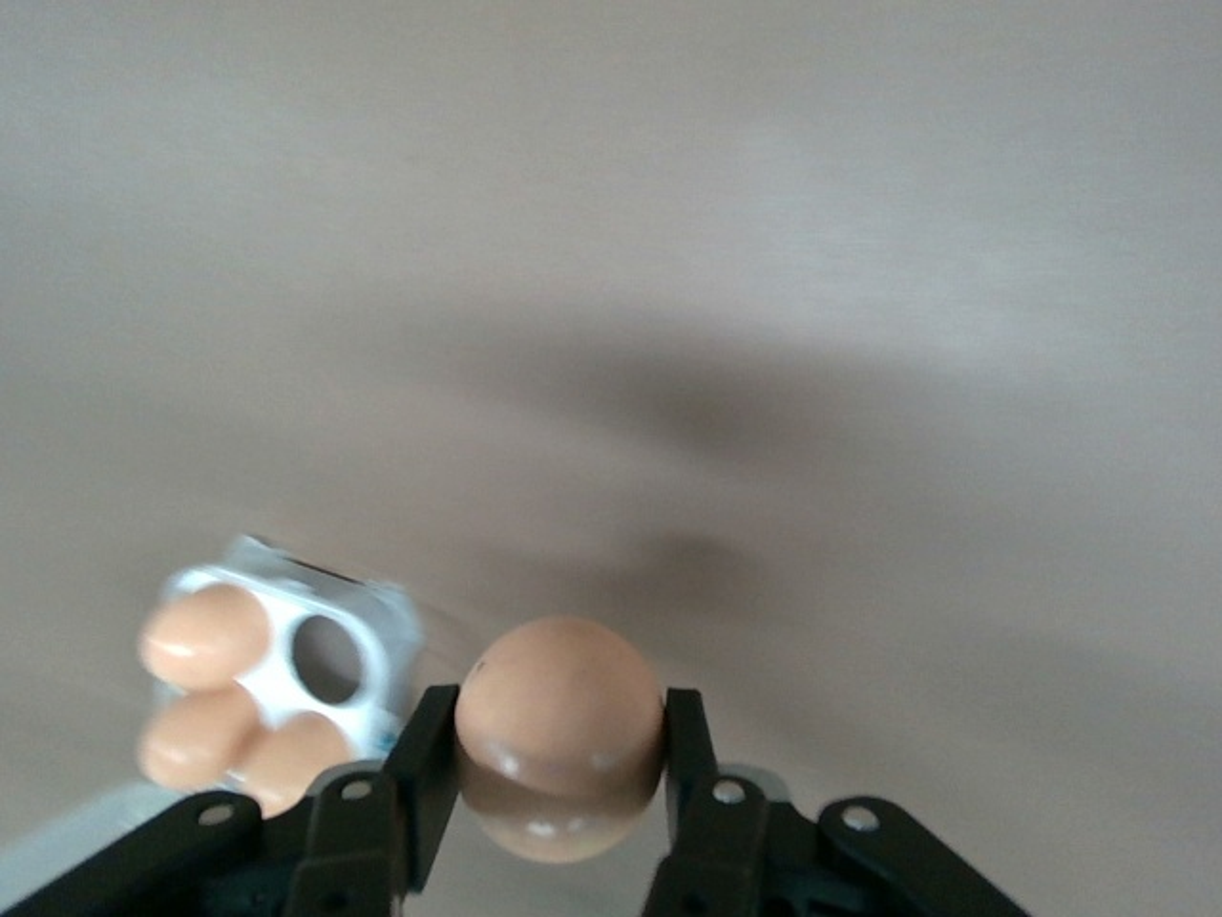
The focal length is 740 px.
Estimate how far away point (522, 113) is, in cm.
27.4
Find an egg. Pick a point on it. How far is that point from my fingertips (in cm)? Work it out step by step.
Where the fingertips would meet: pixel (567, 730), depth ≈ 16.4 cm
Egg: pixel (558, 732), depth ≈ 13.3 cm
Forward = object depth - fingertip depth = 13.3 - 16.4 = -3.1 cm
Right of the fingertips ≈ 0.0 cm
Down from the fingertips ≈ -1.1 cm
Straight-line distance = sqrt(forward^2 + right^2 + down^2) = sqrt((-3.1)^2 + 0.0^2 + (-1.1)^2) = 3.3 cm
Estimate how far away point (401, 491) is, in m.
0.313
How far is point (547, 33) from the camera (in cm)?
26.7
